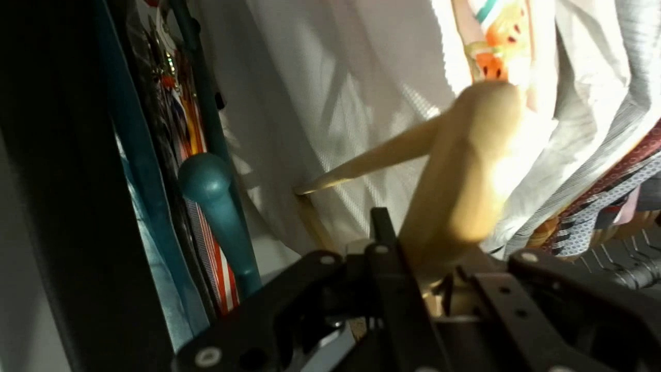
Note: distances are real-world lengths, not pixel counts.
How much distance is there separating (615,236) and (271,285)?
1.713ft

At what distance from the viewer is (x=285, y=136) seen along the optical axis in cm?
42.8

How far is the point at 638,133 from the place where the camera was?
0.806 ft

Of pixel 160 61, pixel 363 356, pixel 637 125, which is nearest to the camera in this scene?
pixel 363 356

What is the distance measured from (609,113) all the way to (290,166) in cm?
30.8

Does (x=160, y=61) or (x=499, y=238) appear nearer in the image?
(x=499, y=238)

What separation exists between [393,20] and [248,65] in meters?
0.238

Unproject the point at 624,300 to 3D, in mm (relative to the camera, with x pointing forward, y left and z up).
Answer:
(98, -75, -29)

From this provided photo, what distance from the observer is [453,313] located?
0.117 metres

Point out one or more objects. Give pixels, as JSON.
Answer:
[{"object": "rod", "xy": [641, 274]}, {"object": "teal hanger", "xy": [206, 179]}, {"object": "light wooden clothes hanger", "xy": [454, 176]}]

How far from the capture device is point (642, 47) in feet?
0.737

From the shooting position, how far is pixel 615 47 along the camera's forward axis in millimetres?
227

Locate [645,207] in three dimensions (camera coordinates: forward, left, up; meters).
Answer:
(0.434, -0.356, -0.022)

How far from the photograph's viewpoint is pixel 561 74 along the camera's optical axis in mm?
244

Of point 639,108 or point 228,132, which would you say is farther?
point 228,132

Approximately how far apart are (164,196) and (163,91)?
0.333 metres

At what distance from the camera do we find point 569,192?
11.61 inches

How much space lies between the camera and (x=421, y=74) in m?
0.269
